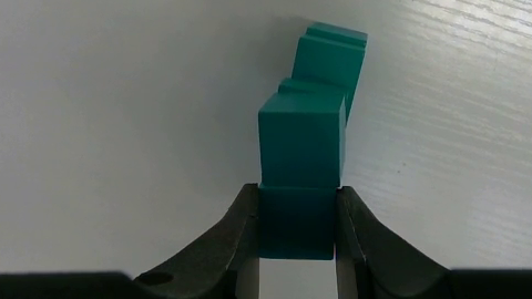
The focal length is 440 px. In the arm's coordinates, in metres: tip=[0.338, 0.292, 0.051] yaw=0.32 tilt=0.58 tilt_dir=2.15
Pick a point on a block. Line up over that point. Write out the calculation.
Block: pixel (302, 124)
Where the gripper would land: (300, 192)
Offset right in the picture ≈ 0.003 m
Offset up in the picture ≈ 0.028 m
Picture right, in the arm's axes = (cos(yaw), sin(yaw)) = (cos(0.32), sin(0.32)) = (0.949, 0.315)
Picture up, in the arm's axes = (-sin(yaw), cos(yaw)) = (-0.315, 0.949)
Move = offset right · picture right + offset up · picture up = 0.003 · (0.949, 0.315) + 0.028 · (-0.315, 0.949) = (-0.006, 0.028) m
Goal = tip + move = (0.338, 0.292) + (-0.006, 0.028) = (0.332, 0.320) m
Distance to move = √((-0.006)² + 0.028²) = 0.029 m
Lined up before moving (within 0.02 m)? 0.029 ≥ 0.02, so no
